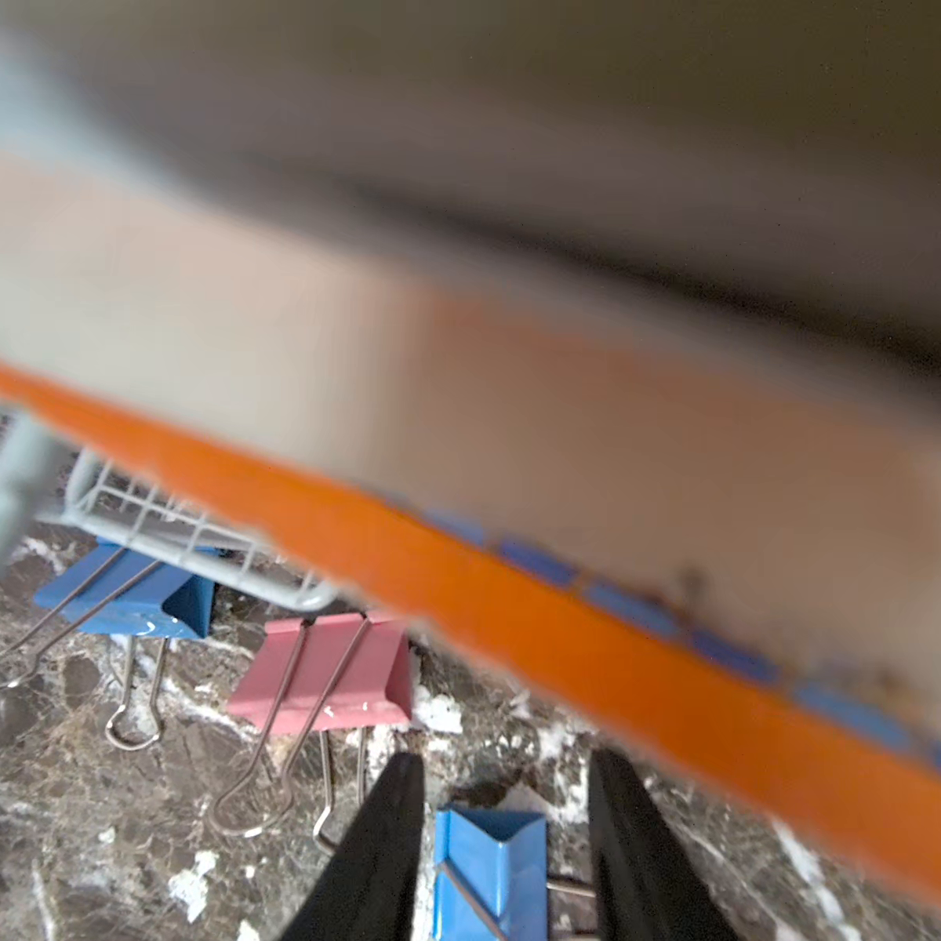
What is the projected distance from the fingertips to the blue binder clip at pixel column 490, row 862 along the approach direction (cm)? No need to be exact. Reply in plain English.
3 centimetres.

What is the projected distance from the fingertips to the pink binder clip at pixel column 323, row 676 along the approach direction (cm)? No need to be exact. Reply in plain English.
6 centimetres.

State whether the pink binder clip at pixel column 323, row 676 appears left or right of the gripper. Reply in plain English.
That's left.

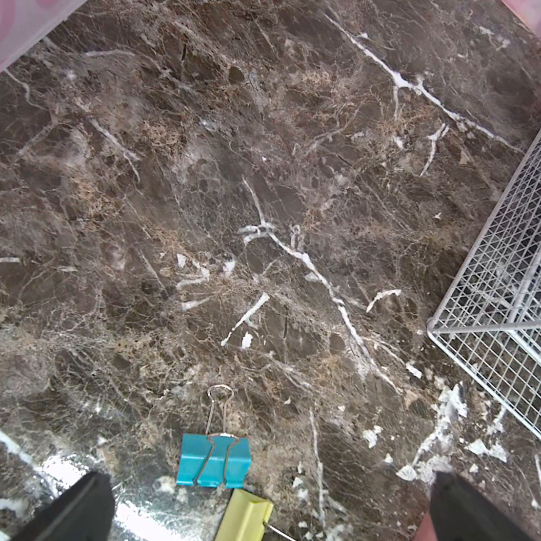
What is the projected distance from the fingertips to the teal clip at pixel column 214, row 460 along the approach direction (cm)? No need to be exact. Reply in plain English.
11 centimetres.

State whether the teal clip at pixel column 214, row 460 appears left or right of the gripper. Reply in plain English.
That's left.

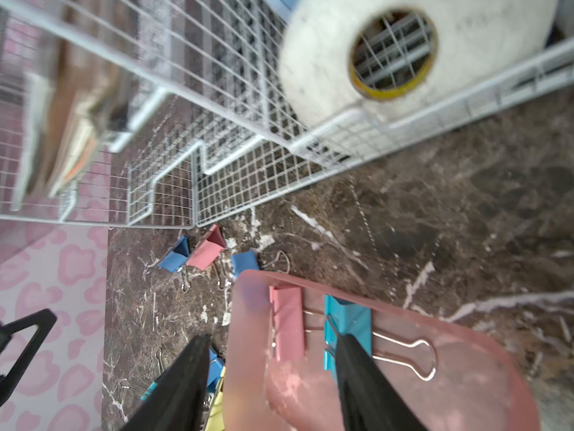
What is the projected distance from the fingertips to the storage box at pixel column 456, row 371 along the approach direction (cm)? No need to be exact. Reply in plain English.
3 centimetres.

State whether the pink binder clip at pixel column 287, row 324 appears left or right of the gripper. Reply in plain English.
That's right.

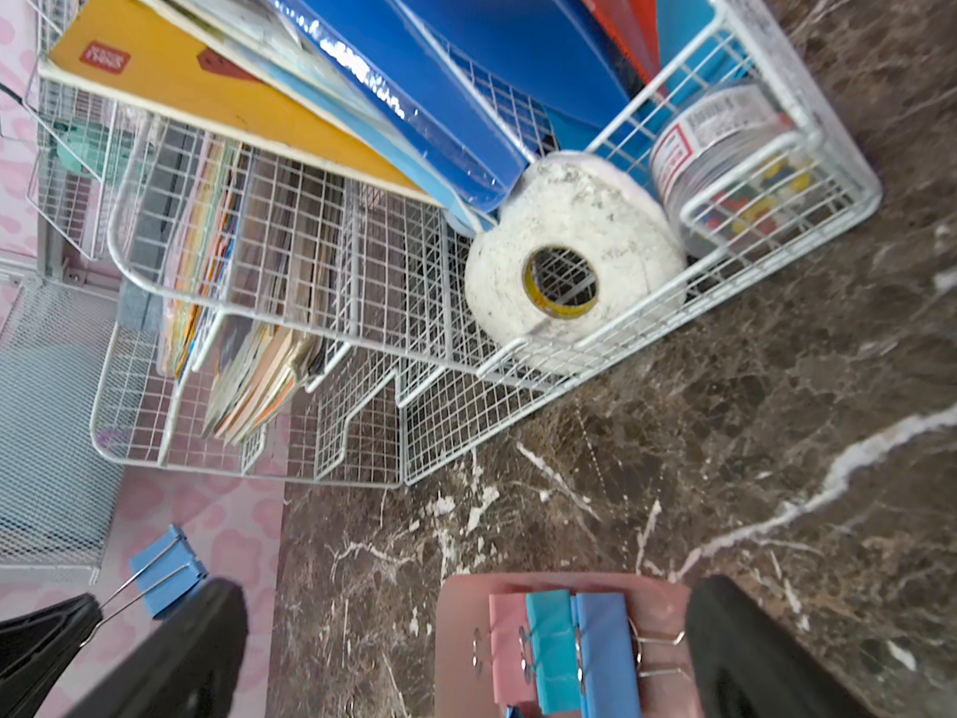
What is the projected distance from the fingertips to the shallow translucent pinkish-red plastic tray at pixel column 458, row 617 along the approach direction (cm)? No need to be exact. Reply in plain English.
15 centimetres.

